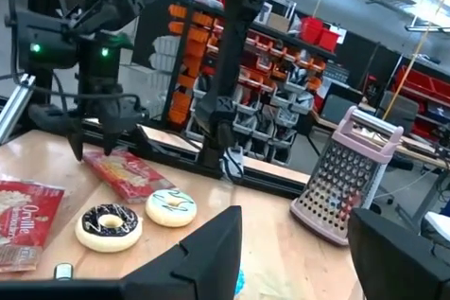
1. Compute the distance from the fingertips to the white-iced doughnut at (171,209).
16.5 in in a straight line.
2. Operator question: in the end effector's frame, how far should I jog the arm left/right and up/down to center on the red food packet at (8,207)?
Move 13.6 in left and 5.3 in down.
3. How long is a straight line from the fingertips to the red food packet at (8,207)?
About 17.7 in.
